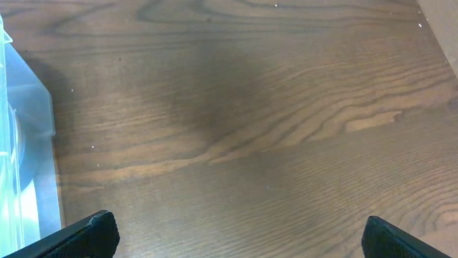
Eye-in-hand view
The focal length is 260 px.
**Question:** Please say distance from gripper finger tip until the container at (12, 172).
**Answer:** 209mm.

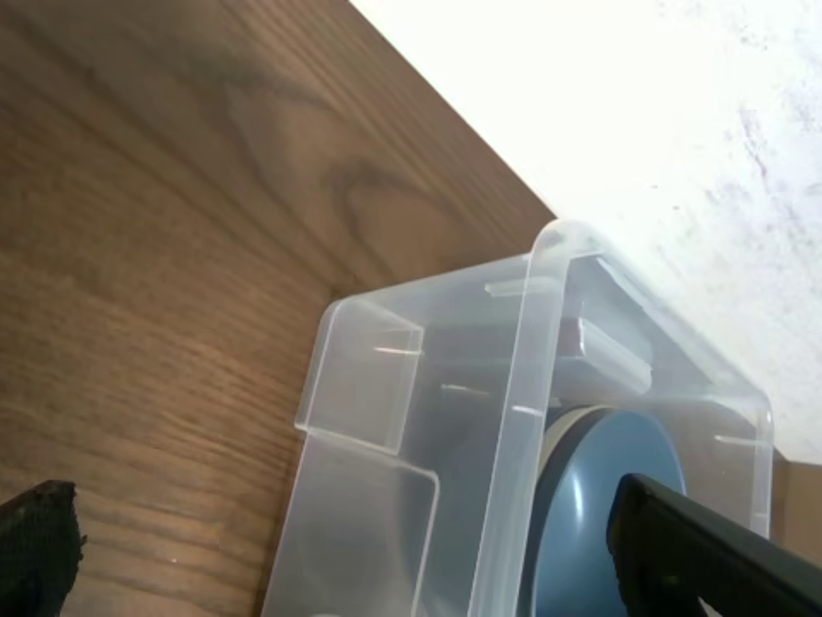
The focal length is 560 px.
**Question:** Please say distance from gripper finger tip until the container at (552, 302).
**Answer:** 121mm.

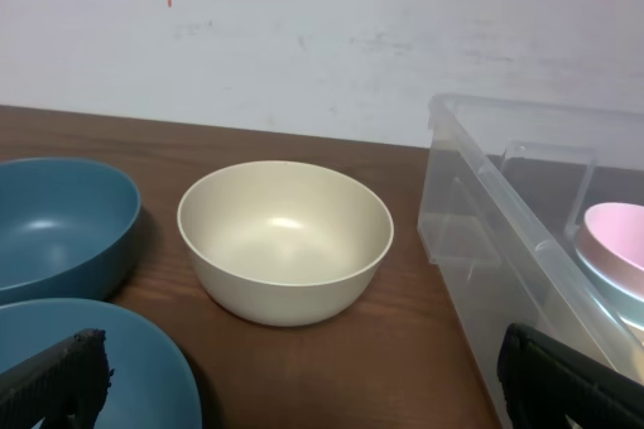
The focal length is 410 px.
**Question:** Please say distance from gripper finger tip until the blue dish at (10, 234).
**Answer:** 362mm.

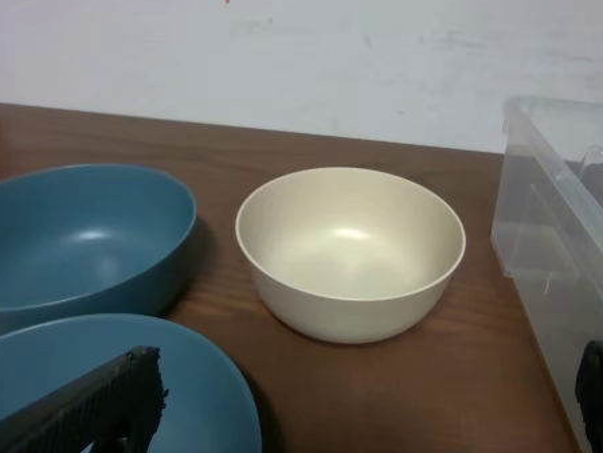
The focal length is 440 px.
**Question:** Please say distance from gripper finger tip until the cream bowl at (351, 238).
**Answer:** 304mm.

